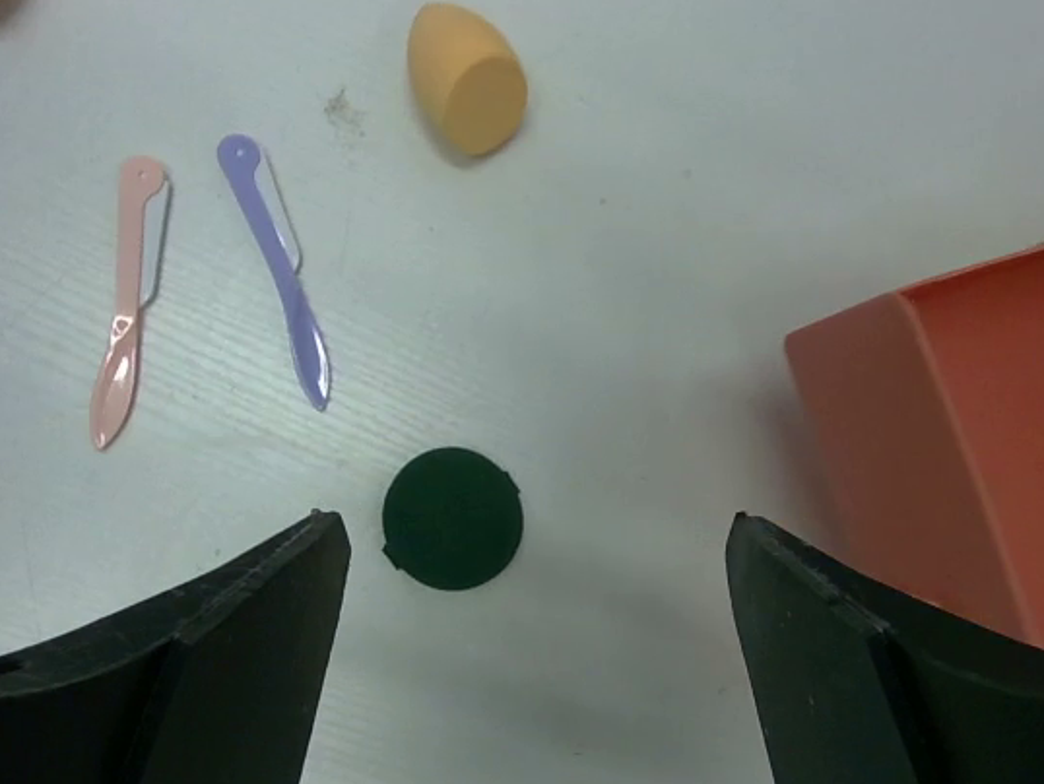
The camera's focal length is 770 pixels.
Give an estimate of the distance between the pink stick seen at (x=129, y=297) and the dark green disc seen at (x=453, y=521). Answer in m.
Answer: Just about 0.14 m.
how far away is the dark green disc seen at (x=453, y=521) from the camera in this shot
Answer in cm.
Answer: Close to 29 cm.
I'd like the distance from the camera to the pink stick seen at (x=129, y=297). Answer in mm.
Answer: About 271 mm from the camera.
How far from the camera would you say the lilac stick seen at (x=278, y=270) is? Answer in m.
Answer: Roughly 0.28 m from the viewpoint.
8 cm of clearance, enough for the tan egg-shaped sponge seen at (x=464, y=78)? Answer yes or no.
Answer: yes
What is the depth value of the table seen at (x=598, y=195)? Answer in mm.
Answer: Estimated at 310 mm.
